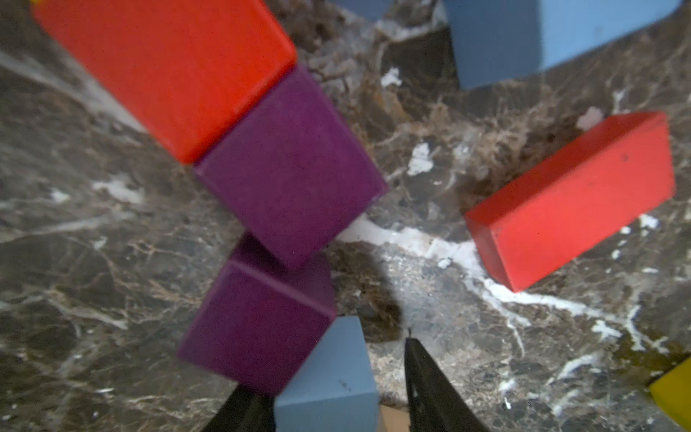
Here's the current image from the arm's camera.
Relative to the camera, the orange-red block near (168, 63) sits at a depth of 4.0 cm.
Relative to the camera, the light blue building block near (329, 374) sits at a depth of 7.2 cm.
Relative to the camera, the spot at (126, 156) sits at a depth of 6.9 cm.
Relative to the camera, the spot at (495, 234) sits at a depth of 7.6 cm.
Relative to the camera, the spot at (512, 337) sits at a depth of 11.2 cm.
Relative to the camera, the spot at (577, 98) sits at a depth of 8.2 cm.
